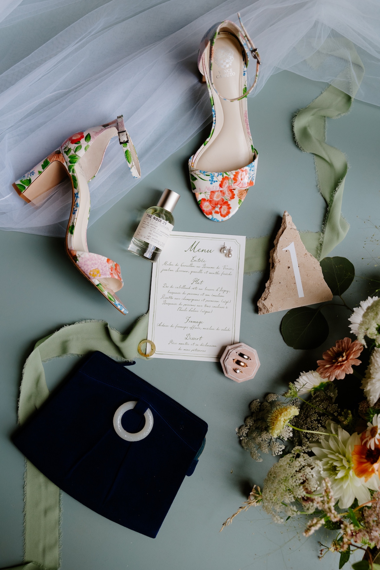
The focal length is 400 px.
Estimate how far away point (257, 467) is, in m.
0.53
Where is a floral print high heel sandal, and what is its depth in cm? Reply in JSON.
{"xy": [228, 123], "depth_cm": 53.5}
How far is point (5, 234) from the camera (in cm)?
53.2
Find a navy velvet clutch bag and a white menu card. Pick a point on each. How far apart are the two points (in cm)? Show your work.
Navy velvet clutch bag: pixel (115, 443), depth ≈ 50.5 cm
White menu card: pixel (197, 296), depth ≈ 53.6 cm
Difference in the image plane ≈ 21.1 cm
Depth difference = 53.6 - 50.5 = 3.1 cm
Total distance = sqrt(difference in the image plane^2 + depth difference^2) = sqrt(21.1^2 + 3.1^2) = 21.3 cm
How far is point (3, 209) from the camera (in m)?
0.50
